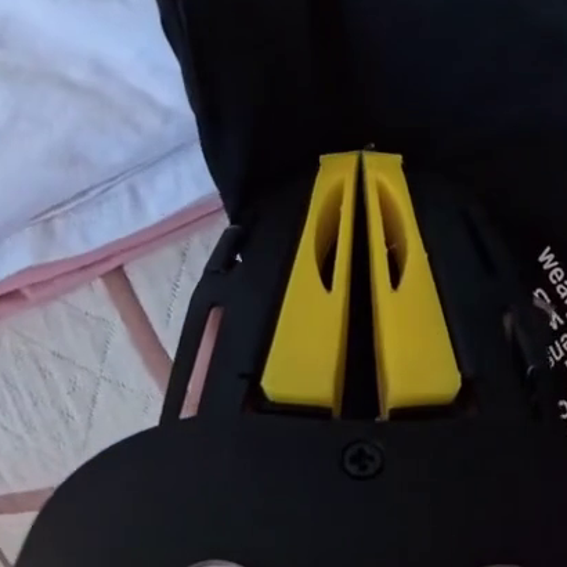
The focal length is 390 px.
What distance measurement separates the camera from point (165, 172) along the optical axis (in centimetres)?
13.0

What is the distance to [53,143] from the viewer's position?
0.120 m

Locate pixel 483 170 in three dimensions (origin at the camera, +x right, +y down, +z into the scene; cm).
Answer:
(8.7, -4.6, 15.0)

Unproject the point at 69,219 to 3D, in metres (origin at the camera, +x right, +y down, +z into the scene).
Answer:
(-0.079, -0.019, 0.132)

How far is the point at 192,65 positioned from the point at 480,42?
0.473 feet

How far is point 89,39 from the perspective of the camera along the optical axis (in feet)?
0.386

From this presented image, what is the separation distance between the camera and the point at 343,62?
0.155 metres

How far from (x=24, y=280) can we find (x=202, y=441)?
12.9 cm

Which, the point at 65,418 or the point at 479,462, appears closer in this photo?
the point at 479,462

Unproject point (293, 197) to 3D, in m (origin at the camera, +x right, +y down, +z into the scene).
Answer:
(0.003, -0.023, 0.103)

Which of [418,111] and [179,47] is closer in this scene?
[179,47]

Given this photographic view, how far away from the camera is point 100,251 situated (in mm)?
142

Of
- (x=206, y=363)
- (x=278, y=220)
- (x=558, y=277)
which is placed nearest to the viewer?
(x=206, y=363)

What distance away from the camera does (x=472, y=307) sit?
2.92 inches

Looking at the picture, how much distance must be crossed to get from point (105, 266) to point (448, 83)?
17.6 centimetres

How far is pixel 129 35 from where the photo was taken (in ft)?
0.380

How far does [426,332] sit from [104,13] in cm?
15.2

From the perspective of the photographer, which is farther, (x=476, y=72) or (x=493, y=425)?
(x=476, y=72)

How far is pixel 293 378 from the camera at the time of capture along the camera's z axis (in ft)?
0.237

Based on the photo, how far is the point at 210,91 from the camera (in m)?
0.110

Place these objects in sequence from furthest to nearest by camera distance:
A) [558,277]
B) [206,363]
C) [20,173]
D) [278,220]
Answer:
1. [558,277]
2. [20,173]
3. [278,220]
4. [206,363]

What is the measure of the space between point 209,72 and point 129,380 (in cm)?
13.0

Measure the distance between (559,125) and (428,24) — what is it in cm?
8.5
